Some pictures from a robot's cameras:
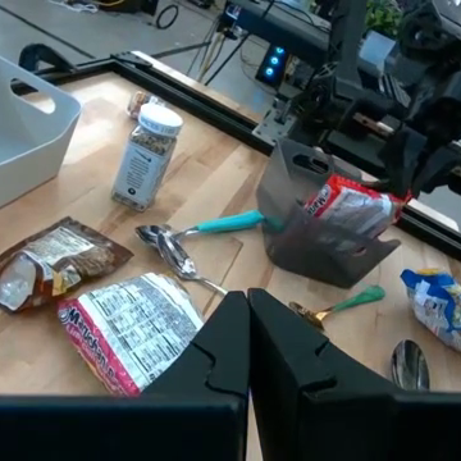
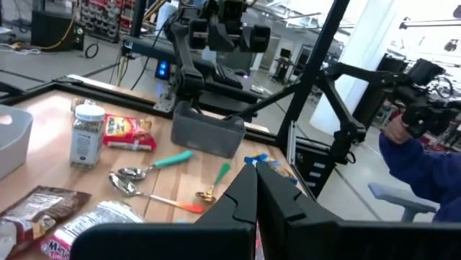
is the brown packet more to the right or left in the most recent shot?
left
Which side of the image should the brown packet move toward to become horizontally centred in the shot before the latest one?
right
